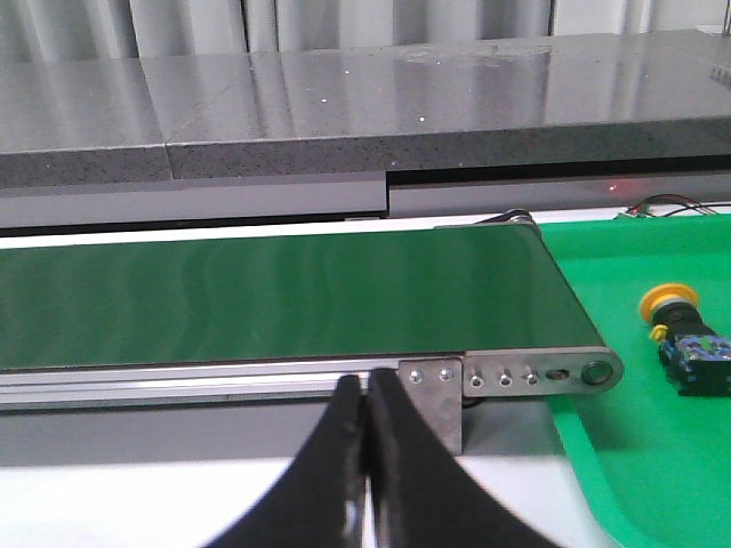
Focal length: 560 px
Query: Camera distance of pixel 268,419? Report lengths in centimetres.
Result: 35.9 centimeters
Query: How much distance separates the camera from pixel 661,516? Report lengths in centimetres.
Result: 28.0 centimeters
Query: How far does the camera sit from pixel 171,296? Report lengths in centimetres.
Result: 36.0 centimeters
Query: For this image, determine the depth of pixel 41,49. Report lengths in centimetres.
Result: 116.4 centimeters
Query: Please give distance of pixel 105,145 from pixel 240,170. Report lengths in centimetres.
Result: 13.9 centimeters
